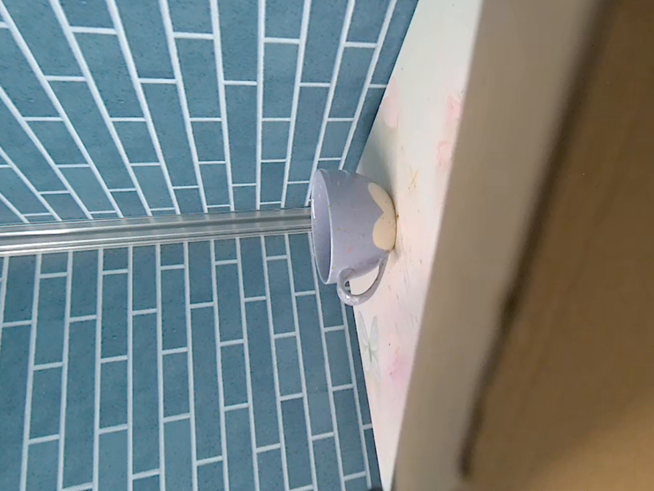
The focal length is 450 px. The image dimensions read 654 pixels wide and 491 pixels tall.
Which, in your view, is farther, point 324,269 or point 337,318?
point 337,318

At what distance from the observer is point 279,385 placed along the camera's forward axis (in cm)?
74.1

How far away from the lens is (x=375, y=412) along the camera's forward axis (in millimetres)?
648

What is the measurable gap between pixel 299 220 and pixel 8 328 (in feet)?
1.47

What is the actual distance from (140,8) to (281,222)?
42.9 centimetres

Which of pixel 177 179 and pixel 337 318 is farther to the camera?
pixel 337 318

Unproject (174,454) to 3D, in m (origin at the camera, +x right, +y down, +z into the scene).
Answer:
(-0.213, 0.283, 0.687)

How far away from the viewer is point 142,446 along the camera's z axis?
2.251 ft

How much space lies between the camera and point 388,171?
51.0 centimetres

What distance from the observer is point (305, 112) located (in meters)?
0.59

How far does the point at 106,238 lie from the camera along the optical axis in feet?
2.54

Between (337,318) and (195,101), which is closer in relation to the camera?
(195,101)

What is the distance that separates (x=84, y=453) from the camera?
674 mm

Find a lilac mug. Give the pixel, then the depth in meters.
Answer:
(353, 230), 0.466 meters

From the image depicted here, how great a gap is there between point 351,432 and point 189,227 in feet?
1.35

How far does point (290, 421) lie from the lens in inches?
28.51

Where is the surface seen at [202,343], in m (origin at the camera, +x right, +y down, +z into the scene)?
(-0.189, 0.147, 0.748)

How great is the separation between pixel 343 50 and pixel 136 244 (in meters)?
0.48
